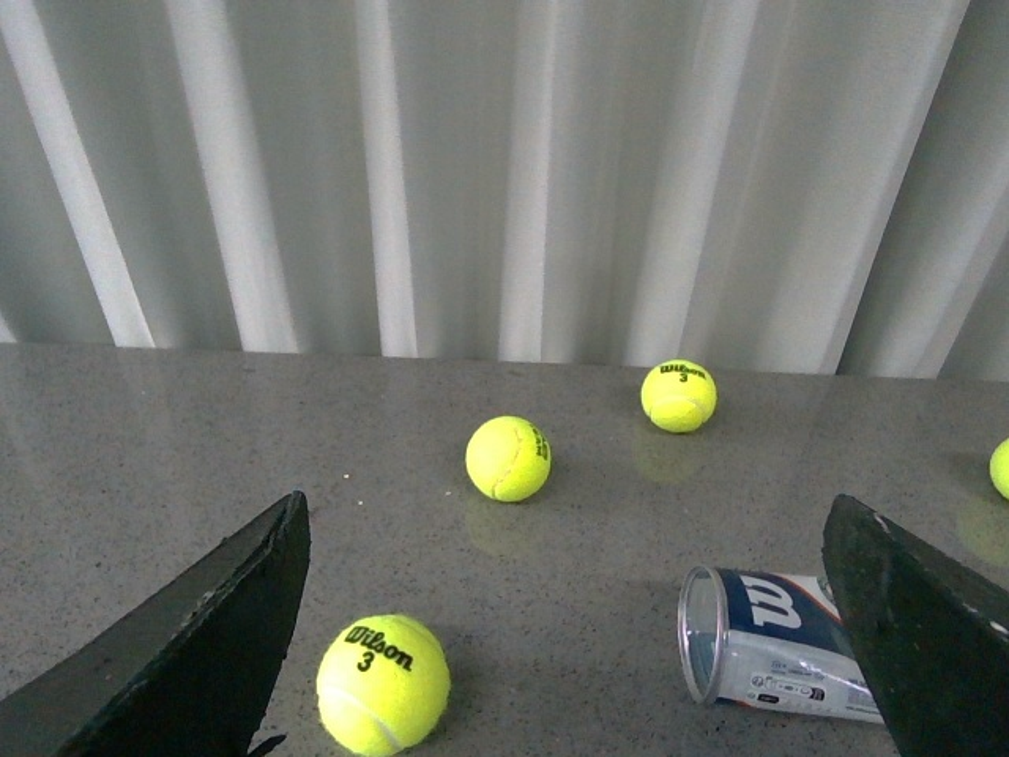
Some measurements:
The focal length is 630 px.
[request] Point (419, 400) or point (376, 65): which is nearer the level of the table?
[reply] Point (419, 400)
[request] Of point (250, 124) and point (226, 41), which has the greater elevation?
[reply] Point (226, 41)
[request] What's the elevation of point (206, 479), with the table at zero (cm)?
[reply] ~0.0 centimeters
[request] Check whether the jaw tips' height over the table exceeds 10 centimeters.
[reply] Yep
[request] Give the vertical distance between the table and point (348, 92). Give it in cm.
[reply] ~26.9 centimeters
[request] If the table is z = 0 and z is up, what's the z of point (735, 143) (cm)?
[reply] ~24.7 centimeters
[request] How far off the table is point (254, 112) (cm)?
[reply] ~25.2 centimeters
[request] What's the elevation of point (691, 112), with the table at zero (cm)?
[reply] ~27.1 centimeters
